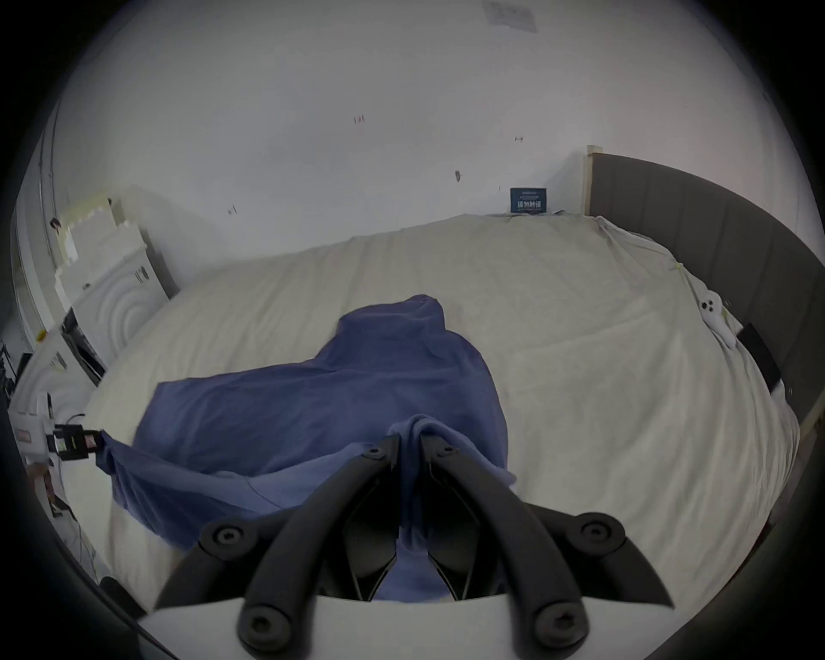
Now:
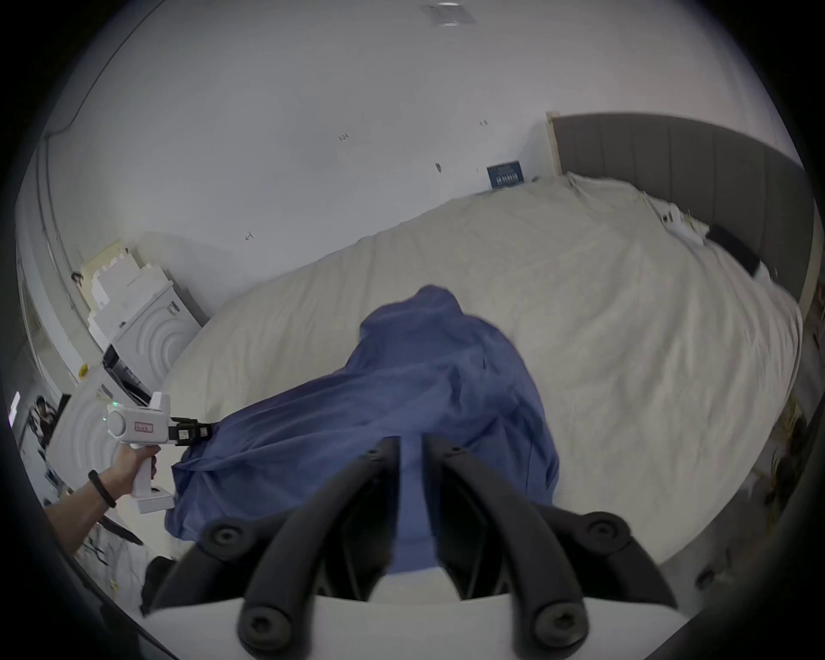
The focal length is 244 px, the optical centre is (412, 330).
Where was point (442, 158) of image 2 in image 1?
[463, 167]
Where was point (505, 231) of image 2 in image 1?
[528, 277]
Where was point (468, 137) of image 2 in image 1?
[499, 150]
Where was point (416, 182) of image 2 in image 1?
[429, 187]
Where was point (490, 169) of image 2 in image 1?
[514, 190]
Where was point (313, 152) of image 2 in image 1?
[321, 129]
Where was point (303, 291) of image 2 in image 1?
[271, 293]
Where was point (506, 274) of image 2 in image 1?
[527, 349]
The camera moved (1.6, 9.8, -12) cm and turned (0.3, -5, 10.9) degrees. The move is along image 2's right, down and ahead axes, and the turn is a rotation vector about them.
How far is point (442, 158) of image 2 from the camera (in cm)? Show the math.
In image 1: (463, 167)
Lens distortion: too large to triangulate
Depth ≈ 91.5 cm
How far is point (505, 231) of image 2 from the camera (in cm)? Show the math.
In image 1: (528, 277)
Lens distortion: too large to triangulate
Depth ≈ 55.5 cm
